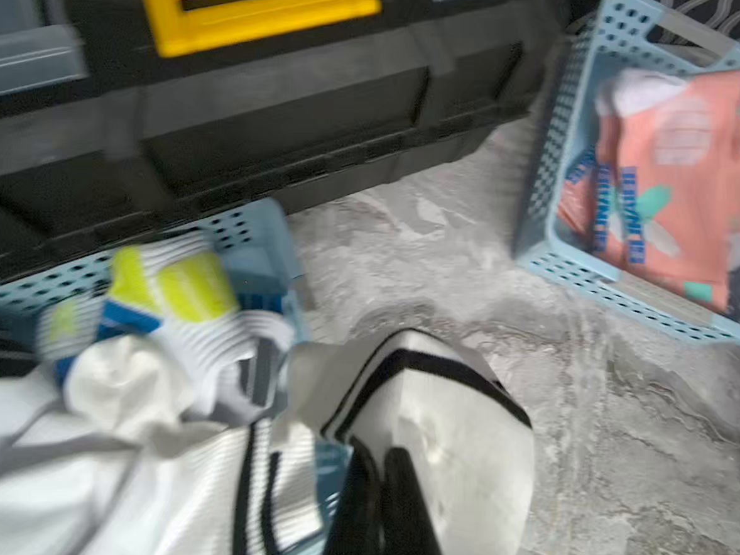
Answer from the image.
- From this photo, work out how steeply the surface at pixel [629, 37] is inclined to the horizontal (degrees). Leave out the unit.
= 83
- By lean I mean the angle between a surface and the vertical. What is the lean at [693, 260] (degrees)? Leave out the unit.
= 69
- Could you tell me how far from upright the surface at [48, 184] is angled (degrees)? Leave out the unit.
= 6
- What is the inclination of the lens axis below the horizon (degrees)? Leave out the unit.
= 74
